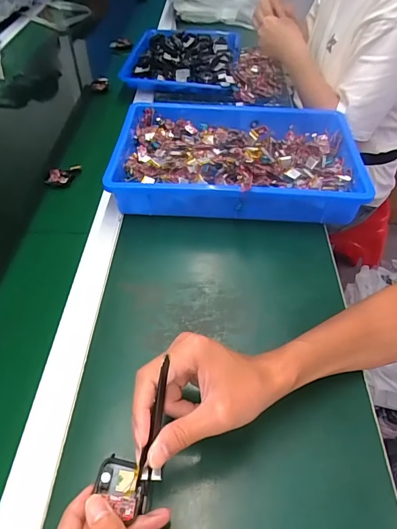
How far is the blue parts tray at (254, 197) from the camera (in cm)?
63.0
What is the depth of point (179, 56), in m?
0.897
